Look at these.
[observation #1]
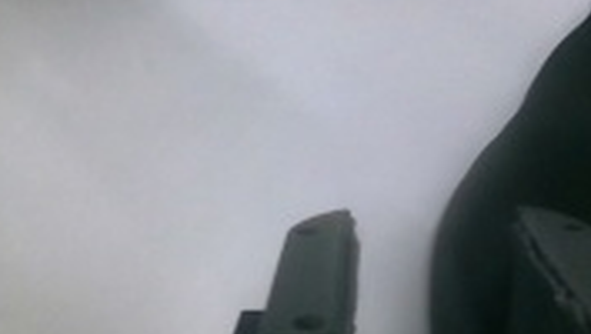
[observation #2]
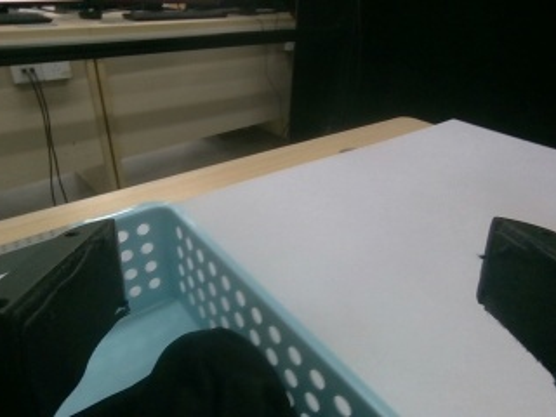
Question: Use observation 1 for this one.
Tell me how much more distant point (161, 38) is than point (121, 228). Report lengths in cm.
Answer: Something like 2.9cm.

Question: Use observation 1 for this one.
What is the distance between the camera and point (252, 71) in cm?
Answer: About 15.8cm from the camera.

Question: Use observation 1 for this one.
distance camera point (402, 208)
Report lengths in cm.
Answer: Around 13.0cm.

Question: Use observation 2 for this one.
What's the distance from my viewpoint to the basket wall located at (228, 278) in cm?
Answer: 20.8cm, roughly.

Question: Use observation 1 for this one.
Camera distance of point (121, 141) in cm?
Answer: Roughly 15.2cm from the viewpoint.

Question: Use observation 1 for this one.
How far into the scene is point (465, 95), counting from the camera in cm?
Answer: Depth: 14.5cm.

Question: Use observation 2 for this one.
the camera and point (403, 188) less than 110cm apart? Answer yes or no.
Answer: yes

